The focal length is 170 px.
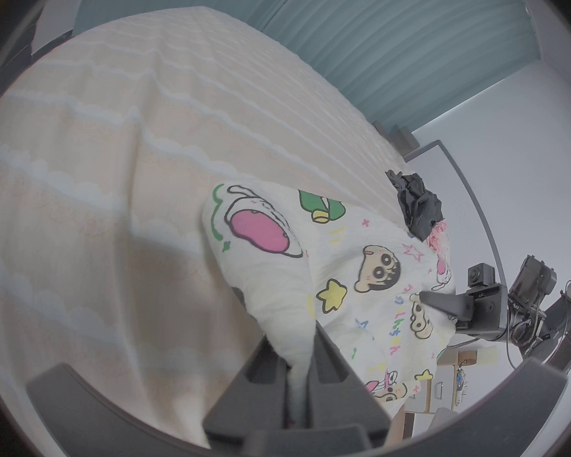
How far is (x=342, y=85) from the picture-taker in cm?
107.7

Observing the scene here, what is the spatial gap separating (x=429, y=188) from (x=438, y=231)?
0.725m

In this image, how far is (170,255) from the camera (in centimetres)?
10.0

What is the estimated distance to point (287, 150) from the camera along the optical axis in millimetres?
229

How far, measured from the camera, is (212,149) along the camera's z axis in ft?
0.500

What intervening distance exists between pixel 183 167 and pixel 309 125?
0.916ft

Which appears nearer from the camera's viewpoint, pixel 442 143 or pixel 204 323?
pixel 204 323

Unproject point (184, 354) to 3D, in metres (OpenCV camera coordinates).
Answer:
(-0.063, 0.077, 0.080)

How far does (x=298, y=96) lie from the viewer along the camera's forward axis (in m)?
0.357

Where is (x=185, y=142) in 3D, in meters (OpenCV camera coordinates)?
(-0.096, -0.081, 0.137)

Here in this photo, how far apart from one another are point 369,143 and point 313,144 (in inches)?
21.20

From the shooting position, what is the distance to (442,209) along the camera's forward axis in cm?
104.2

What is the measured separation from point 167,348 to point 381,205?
0.478 meters

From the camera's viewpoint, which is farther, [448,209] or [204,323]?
[448,209]

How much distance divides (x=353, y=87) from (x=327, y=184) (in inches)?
57.32

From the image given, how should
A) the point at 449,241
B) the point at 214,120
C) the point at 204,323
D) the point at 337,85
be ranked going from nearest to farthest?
the point at 204,323, the point at 214,120, the point at 449,241, the point at 337,85

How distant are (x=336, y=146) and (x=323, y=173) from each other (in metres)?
0.151

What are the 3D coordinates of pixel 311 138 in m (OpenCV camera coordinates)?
(0.048, -0.171, 0.296)

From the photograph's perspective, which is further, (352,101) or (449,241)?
(352,101)

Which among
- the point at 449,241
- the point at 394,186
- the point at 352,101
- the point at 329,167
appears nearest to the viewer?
the point at 329,167

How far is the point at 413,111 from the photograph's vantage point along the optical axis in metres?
1.193

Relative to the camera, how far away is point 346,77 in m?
1.006

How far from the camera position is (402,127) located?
1.412 metres
